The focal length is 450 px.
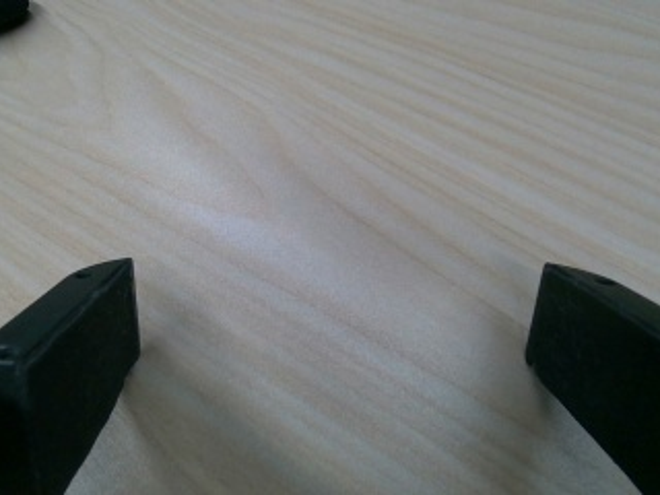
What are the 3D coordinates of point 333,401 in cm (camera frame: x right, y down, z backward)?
(0.0, 3.3, -9.7)

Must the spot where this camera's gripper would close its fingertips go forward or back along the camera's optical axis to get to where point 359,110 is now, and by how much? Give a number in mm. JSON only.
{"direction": "forward", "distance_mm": 24}

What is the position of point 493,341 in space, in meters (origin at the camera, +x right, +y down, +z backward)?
(0.037, 0.022, -0.107)

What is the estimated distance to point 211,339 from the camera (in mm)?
101

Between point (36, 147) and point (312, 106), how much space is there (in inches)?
3.21

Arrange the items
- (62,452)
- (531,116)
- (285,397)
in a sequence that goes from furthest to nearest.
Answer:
(531,116) > (285,397) > (62,452)

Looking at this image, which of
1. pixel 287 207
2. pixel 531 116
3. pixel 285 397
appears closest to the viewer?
pixel 285 397

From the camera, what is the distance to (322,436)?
9.3 cm

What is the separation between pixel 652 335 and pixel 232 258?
8.3 centimetres

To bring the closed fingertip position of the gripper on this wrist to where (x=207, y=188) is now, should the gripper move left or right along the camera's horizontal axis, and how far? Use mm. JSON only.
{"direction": "left", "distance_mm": 31}

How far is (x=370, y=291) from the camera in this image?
0.359 feet

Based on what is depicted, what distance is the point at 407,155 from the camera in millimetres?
130

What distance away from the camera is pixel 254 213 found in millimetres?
117

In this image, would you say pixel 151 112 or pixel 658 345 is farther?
pixel 151 112

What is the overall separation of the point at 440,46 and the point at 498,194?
6.0 centimetres

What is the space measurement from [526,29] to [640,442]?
13.9 centimetres

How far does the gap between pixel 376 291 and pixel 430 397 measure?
0.086ft

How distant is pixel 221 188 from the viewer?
0.392ft

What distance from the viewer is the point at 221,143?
12.7cm

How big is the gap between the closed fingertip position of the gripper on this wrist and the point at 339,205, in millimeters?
20

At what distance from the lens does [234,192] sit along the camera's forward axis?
119 mm

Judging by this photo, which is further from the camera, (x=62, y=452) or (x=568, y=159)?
(x=568, y=159)

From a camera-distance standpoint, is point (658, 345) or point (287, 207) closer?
point (658, 345)

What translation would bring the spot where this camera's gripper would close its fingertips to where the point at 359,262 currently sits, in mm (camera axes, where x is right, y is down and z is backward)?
(9, -3, 0)

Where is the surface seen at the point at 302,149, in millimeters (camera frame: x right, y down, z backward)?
(-8, -28, -128)

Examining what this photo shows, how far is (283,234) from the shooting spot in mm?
115

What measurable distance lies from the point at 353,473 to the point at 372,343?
2.7cm
